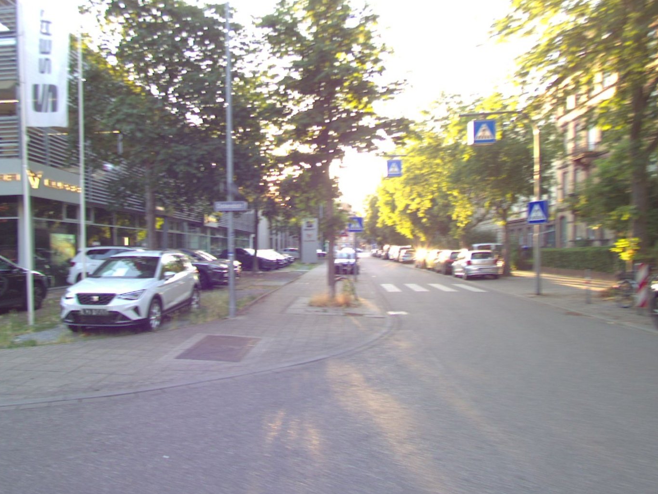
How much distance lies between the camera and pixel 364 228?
2420 centimetres

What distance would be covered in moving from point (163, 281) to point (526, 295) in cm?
1260

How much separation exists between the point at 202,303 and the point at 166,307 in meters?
3.49

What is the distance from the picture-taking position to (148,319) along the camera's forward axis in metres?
8.53

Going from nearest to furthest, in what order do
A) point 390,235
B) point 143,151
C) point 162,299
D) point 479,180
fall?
point 162,299 < point 143,151 < point 479,180 < point 390,235

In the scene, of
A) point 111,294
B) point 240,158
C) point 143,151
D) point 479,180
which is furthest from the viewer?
point 479,180

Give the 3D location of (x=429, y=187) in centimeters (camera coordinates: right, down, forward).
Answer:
(701, -409, 3479)

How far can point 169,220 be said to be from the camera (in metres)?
26.8

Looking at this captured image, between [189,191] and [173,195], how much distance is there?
26.2 inches

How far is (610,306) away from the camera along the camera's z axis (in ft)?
44.1

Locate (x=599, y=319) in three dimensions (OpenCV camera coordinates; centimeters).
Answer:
(617, 161, 1171)

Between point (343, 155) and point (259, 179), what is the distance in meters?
2.56

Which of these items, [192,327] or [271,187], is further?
[271,187]

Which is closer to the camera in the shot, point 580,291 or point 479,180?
point 580,291

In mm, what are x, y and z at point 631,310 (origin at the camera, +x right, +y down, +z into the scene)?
(7319, 1523, 12520)

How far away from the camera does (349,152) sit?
12491mm

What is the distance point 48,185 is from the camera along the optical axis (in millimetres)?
14472

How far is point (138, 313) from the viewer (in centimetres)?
828

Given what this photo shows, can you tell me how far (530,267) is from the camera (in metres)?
32.3

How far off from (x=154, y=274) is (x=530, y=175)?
2273 cm

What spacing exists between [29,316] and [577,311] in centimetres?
1317

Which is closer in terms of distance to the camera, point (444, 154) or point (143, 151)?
point (143, 151)

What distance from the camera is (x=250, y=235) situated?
50238 mm
